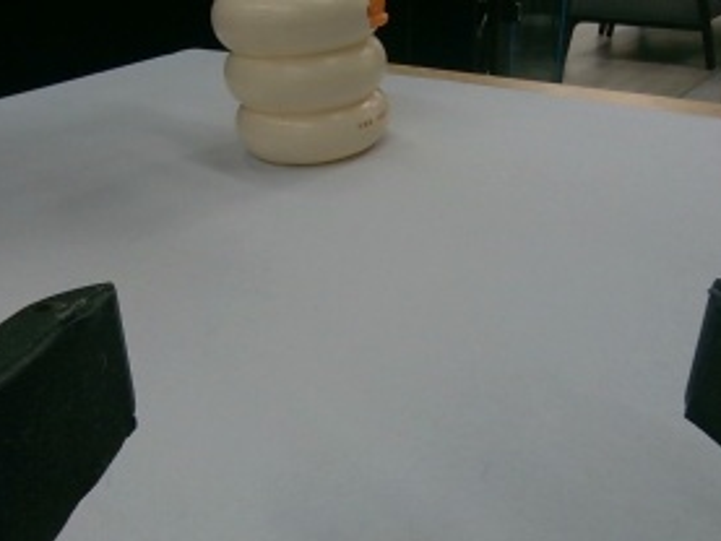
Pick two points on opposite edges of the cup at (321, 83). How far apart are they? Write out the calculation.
Real span ≈ 9.4 cm
Opposite edges: (227, 83), (381, 83)
Span in pixels = 381 − 227 = 154 px
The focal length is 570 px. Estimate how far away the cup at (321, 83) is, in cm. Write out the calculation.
Distance from the camera = focal length × real span / span in pixels = 570 × 9.4 / 154 = 34.8 cm
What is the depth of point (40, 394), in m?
0.07
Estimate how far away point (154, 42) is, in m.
0.87
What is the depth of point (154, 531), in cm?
15.6
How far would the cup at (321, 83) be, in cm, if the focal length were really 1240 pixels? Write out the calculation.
Distance from the camera = focal length × real span / span in pixels = 1240 × 9.4 / 154 = 75.7 cm
